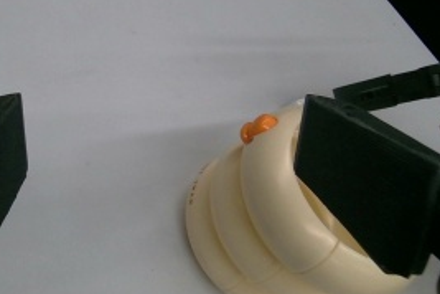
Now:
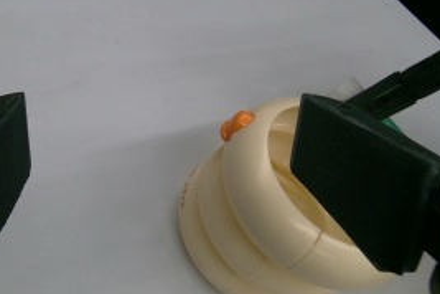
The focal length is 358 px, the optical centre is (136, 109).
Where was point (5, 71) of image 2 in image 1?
[20, 50]
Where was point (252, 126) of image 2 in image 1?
[275, 130]
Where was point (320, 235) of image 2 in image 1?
[337, 244]
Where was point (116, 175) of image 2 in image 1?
[125, 166]
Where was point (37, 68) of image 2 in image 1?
[52, 50]
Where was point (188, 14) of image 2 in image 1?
[204, 11]
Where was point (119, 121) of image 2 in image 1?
[131, 112]
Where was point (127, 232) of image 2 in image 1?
[133, 223]
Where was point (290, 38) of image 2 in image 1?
[301, 47]
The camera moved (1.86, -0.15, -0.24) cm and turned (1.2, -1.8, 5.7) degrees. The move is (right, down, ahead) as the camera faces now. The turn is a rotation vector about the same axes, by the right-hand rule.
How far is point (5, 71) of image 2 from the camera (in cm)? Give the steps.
Match in image 1: (20, 50)
Lens distortion: small
Corrected for the turn = (20, 50) rotated by (-1.2, 1.8, -5.7) degrees = (28, 69)
Parallax in x = 28 - 5 = 23 px
Pixels from centre = 28 - 136 = -108 px
Depth = (focal length * move right - pixels from centre * move ahead) / parallax = (358 * 1.86 - (-108) * (-0.24)) / 23 = (665.88 - 25.92) / 23 = 639.96 / 23 = 27.8 cm
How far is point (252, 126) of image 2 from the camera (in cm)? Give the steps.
Match in image 1: (275, 130)
Lens distortion: small
Corrected for the turn = (275, 130) rotated by (-1.2, 1.8, -5.7) degrees = (290, 123)
Parallax in x = 290 - 252 = 38 px
Pixels from centre = 290 - 136 = 154 px
Depth = (focal length * move right - pixels from centre * move ahead) / parallax = (358 * 1.86 - 154 * (-0.24)) / 38 = (665.88 - (-36.96)) / 38 = 702.84 / 38 = 18.5 cm
